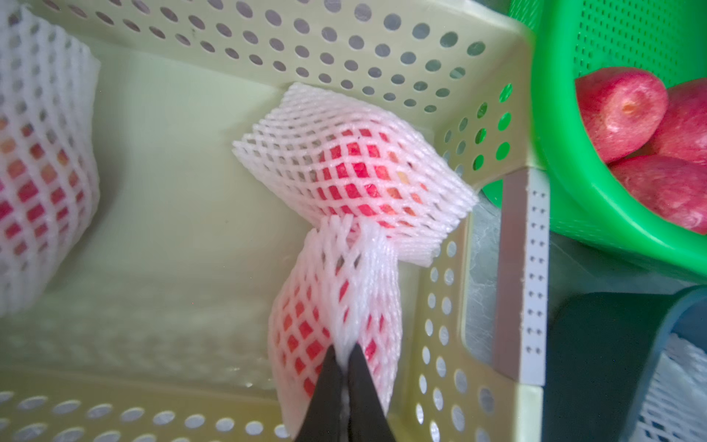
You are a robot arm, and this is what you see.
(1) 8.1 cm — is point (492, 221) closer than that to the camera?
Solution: No
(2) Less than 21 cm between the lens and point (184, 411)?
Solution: Yes
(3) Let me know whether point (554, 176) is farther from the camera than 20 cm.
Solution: No
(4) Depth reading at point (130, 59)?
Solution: 16.3 cm
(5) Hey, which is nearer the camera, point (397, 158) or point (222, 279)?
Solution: Point (397, 158)
